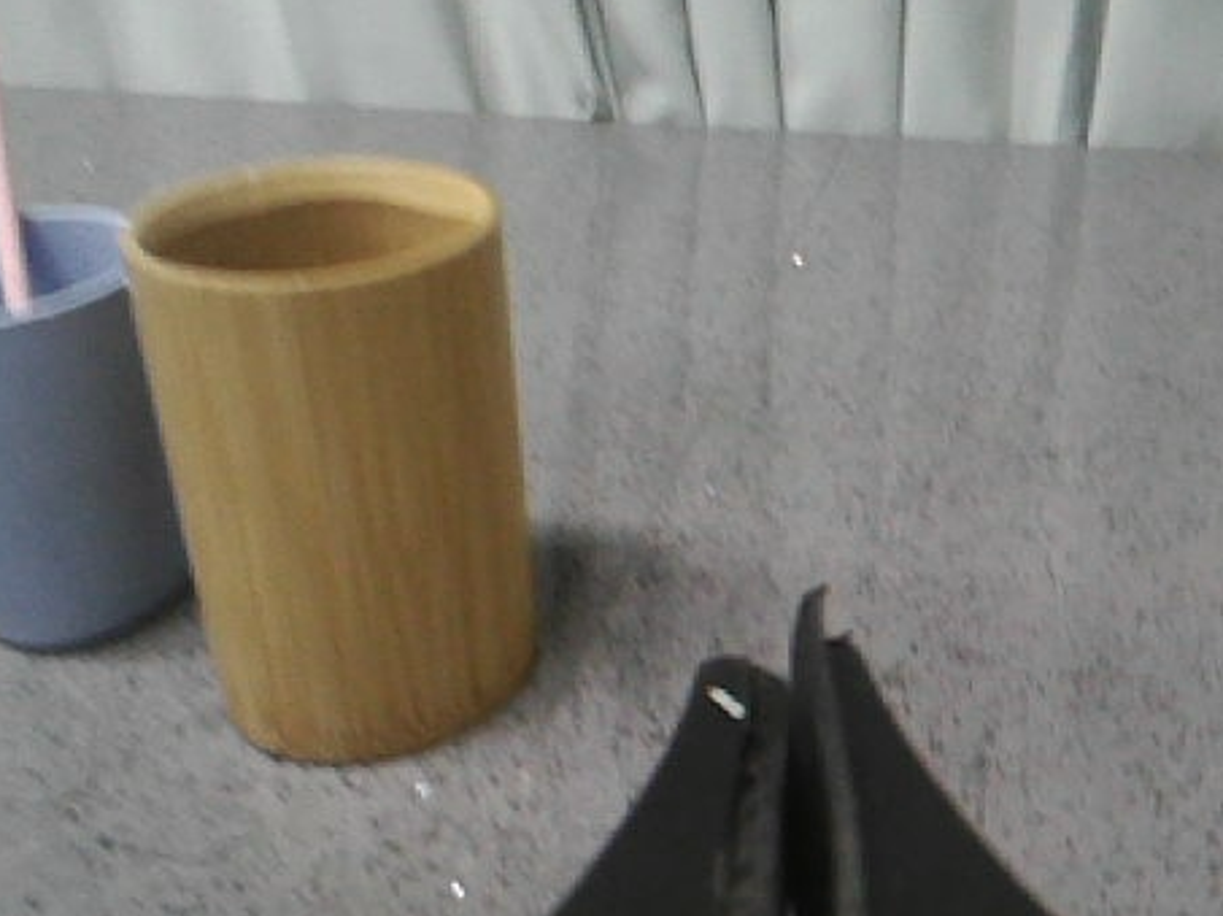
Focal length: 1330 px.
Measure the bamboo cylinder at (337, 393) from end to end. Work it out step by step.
Actual span ≈ 14.7 cm
Edges: (302, 164), (394, 751)
Apparent span = sqrt((394 - 302)^2 + (751 - 164)^2) = 594 px
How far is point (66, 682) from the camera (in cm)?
35.4
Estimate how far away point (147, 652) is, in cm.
36.4
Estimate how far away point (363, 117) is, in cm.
82.0
